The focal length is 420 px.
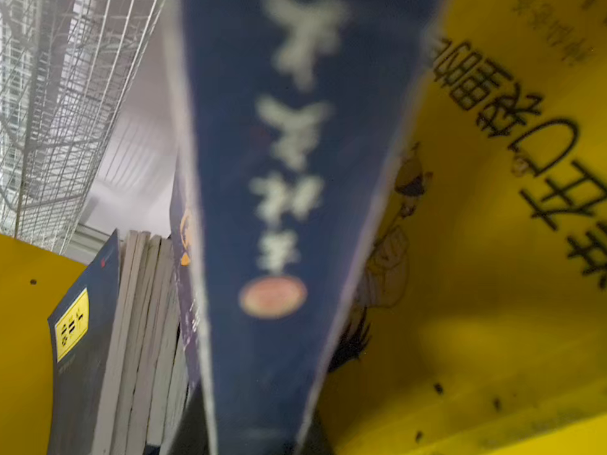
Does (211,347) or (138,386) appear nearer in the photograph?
(211,347)

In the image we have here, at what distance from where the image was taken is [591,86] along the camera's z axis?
0.091 meters

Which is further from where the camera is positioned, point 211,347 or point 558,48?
point 558,48

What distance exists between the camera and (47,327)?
389 millimetres

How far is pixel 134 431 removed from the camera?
23.1 cm

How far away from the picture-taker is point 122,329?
244 millimetres

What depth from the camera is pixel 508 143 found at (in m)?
0.103

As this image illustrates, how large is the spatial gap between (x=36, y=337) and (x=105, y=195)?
0.326m

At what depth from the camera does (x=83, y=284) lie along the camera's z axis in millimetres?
312

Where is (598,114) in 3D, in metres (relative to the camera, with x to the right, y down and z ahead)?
(0.057, -0.022, 0.089)

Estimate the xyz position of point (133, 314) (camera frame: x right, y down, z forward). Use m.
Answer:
(-0.105, 0.049, 0.254)

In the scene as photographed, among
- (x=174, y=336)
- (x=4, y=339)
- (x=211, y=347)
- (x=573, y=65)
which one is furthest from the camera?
(x=4, y=339)

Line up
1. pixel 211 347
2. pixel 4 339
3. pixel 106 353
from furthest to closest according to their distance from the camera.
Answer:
pixel 4 339, pixel 106 353, pixel 211 347

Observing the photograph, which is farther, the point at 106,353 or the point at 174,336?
the point at 174,336

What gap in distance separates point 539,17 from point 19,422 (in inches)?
17.05

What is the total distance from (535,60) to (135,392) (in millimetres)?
237

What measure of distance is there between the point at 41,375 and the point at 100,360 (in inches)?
6.93

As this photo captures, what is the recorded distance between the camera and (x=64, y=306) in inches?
13.63

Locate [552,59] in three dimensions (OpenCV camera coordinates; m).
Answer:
(0.055, -0.036, 0.098)

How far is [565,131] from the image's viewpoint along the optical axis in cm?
9.3

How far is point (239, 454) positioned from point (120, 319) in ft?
0.656

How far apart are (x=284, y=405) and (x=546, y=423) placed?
58mm

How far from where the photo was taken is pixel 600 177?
8.7 cm
